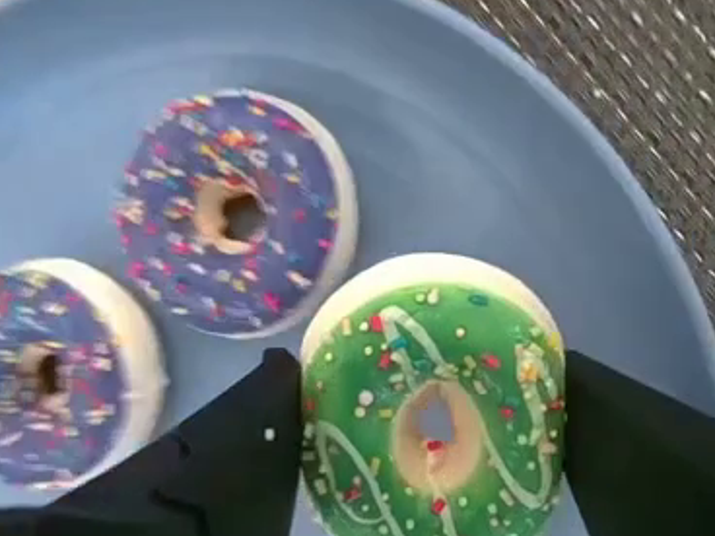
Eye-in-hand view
### Quick check: width of the small blue-iced sprinkled donut at x=238, y=148?
Approximately 49 millimetres

### Which is closer: the small green donut at x=432, y=331, the small blue-iced sprinkled donut at x=238, y=148?
The small green donut

